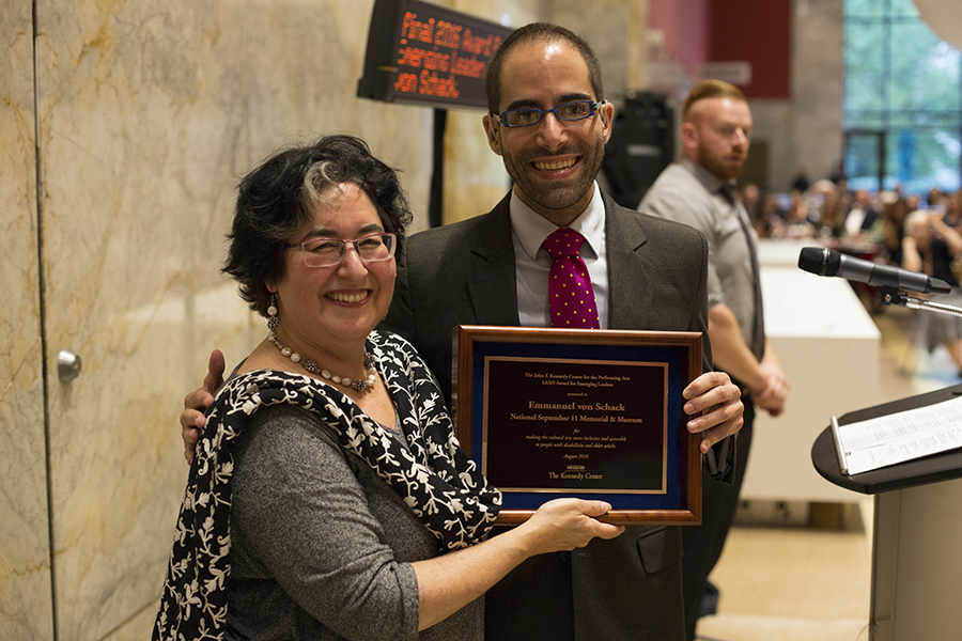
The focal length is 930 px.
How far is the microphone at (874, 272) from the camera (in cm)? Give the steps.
Opposite edges: (799, 257), (950, 287)
Physical size parallel to the image plane ≈ 32.8 cm
Size in the image = √((950 - 799)² + (287 - 257)²) = 154 px
Distance from the camera = focal length × physical size / size in the image = 930 × 32.8 / 154 = 198.1 cm
